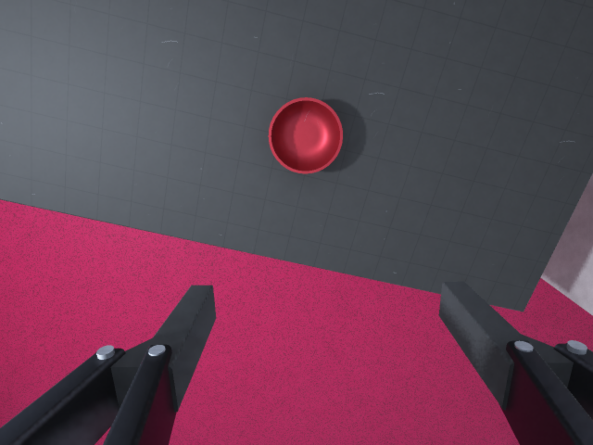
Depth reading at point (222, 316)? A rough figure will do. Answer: 1.24 m
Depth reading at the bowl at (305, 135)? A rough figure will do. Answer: 0.42 m
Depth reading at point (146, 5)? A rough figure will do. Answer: 0.38 m
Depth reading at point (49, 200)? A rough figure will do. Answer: 0.45 m
